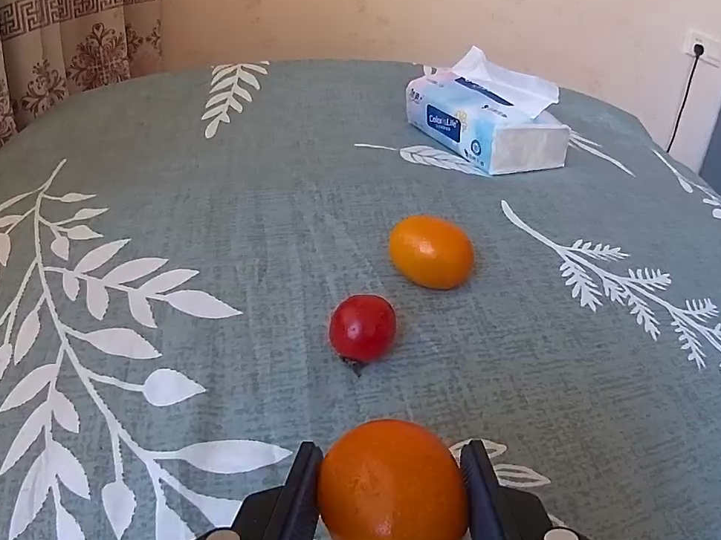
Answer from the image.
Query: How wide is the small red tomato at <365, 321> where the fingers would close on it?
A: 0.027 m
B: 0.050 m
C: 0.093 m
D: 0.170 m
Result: A: 0.027 m
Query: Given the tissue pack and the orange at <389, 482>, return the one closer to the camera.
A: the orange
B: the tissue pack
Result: A: the orange
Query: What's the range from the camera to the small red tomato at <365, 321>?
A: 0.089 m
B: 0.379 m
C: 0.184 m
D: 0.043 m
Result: C: 0.184 m
